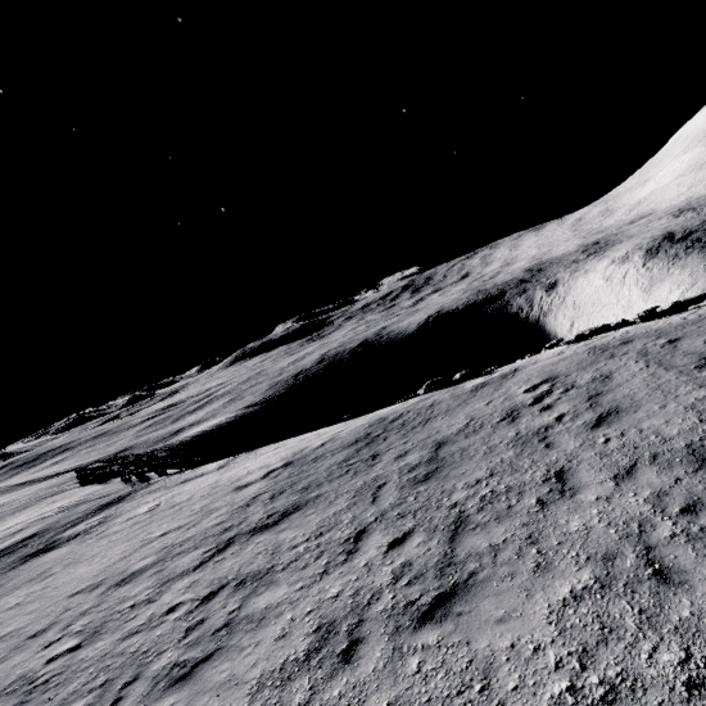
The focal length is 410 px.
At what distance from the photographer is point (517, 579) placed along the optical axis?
5763 millimetres

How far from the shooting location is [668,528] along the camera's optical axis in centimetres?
562

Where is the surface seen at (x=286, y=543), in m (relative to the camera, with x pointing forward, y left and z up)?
(9.40, 1.51, -4.37)

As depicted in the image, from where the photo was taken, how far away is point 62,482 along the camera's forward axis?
39944 millimetres

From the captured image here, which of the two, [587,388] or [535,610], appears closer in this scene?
[535,610]

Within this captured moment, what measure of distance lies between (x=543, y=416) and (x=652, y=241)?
81117mm

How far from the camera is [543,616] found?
5.04 meters

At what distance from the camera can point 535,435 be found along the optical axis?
9733mm

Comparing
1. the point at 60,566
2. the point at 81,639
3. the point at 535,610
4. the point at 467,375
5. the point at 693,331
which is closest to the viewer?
the point at 535,610

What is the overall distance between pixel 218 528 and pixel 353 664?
759cm

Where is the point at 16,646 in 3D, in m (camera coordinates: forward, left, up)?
(9.76, 7.97, -6.96)

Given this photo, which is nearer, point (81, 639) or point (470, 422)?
point (81, 639)

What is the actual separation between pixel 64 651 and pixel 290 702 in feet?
21.4

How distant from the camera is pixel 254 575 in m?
8.61

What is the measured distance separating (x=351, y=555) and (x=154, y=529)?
30.8ft

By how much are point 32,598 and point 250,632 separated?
9.88 m

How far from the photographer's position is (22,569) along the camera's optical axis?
15675 millimetres

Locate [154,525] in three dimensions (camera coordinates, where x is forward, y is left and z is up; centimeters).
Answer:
(1452, 699, -612)

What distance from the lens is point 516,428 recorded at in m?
10.6

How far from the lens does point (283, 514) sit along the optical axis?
437 inches

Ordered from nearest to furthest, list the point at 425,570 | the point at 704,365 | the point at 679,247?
the point at 425,570 < the point at 704,365 < the point at 679,247

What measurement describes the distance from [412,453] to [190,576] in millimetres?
6322

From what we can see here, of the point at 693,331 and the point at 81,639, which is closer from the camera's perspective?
the point at 81,639
